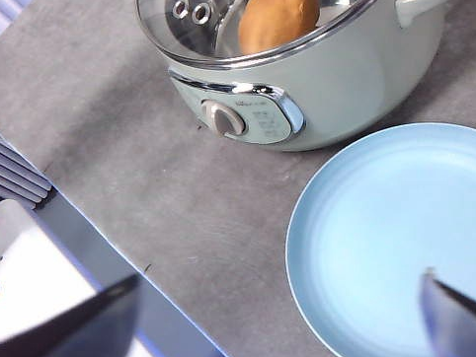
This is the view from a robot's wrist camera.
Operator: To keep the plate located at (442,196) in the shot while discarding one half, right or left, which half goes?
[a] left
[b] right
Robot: a
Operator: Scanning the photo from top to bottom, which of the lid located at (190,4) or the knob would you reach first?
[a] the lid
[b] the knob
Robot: a
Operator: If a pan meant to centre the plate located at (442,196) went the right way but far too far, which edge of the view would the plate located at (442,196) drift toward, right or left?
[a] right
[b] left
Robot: b
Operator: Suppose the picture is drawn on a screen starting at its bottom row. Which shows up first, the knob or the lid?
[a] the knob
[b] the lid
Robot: a
